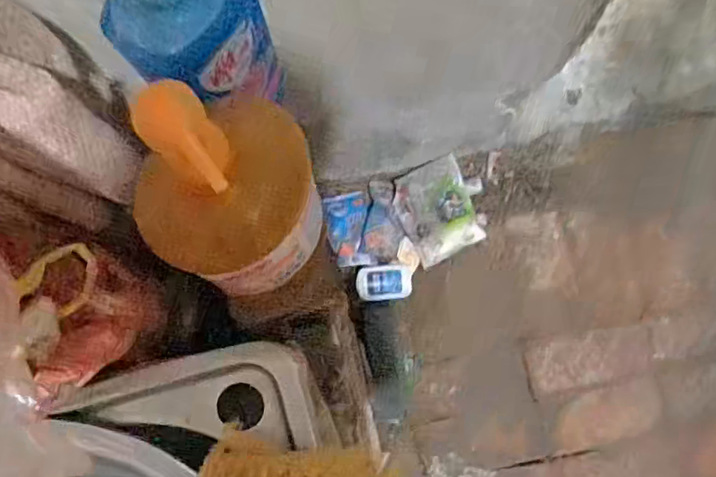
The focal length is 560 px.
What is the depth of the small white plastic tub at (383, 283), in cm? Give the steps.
Edge pixels: (355, 286), (412, 280)
Physical size ≈ 10.8 cm
Size in the image = √((412 − 355)² + (286 − 280)²) = 57 px
Distance from the camera = focal length × physical size ÷ size in the image = 560 × 10.8 ÷ 57 = 106.1 cm
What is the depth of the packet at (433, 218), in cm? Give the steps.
Edge pixels: (418, 166), (462, 249)
Physical size ≈ 17.5 cm
Size in the image = √((462 − 418)² + (249 − 166)²) = 94 px
Distance from the camera = focal length × physical size ÷ size in the image = 560 × 17.5 ÷ 94 = 104.3 cm
